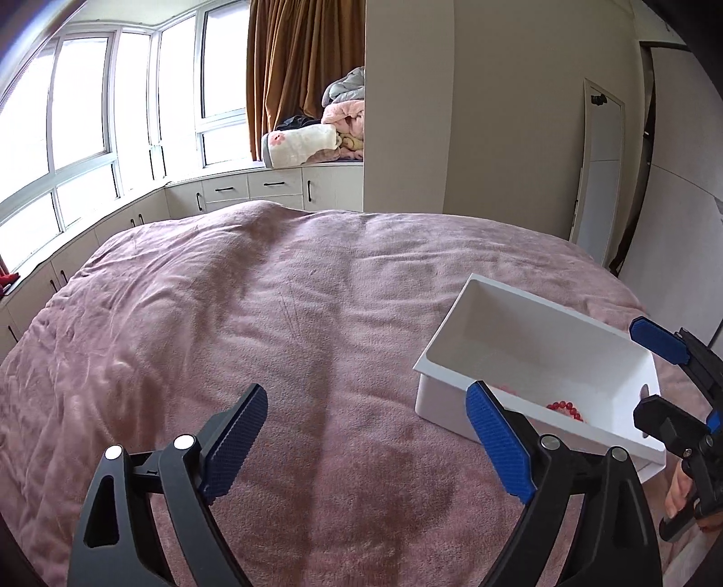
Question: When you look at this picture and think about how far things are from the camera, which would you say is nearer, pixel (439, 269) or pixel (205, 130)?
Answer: pixel (439, 269)

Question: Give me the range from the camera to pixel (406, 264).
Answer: 53.3 cm

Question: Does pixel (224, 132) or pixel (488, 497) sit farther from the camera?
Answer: pixel (224, 132)

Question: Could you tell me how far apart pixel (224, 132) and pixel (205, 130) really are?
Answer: 18.7 cm

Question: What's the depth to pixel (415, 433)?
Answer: 27.1 cm

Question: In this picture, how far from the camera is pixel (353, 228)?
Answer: 67.7 cm

